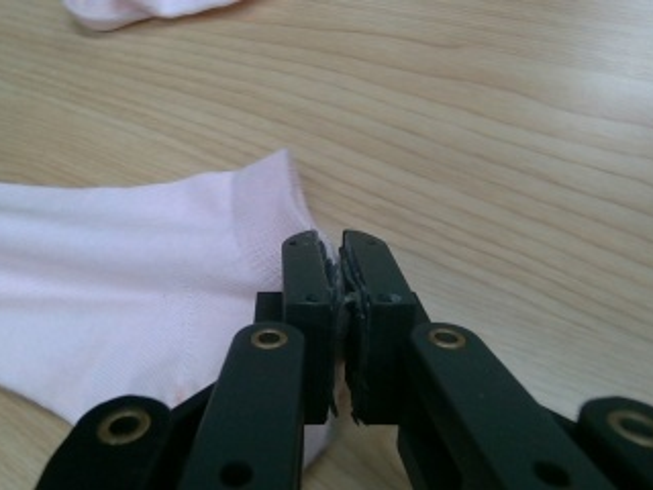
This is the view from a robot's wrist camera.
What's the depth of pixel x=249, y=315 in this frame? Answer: Roughly 0.096 meters.
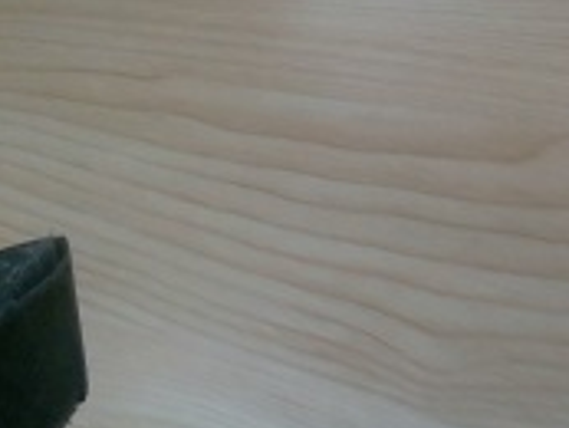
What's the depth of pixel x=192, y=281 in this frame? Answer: Roughly 0.181 meters.
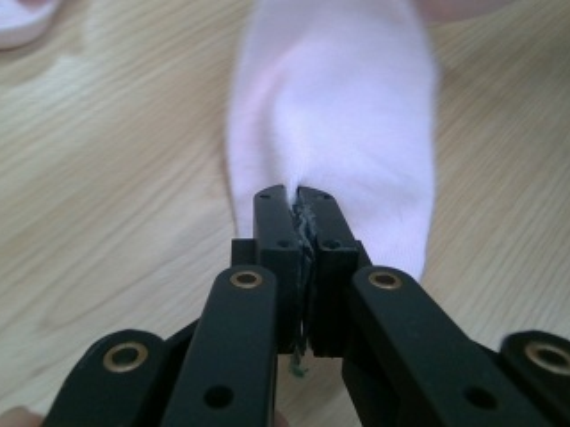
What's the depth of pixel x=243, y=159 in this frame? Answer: Roughly 0.122 meters.
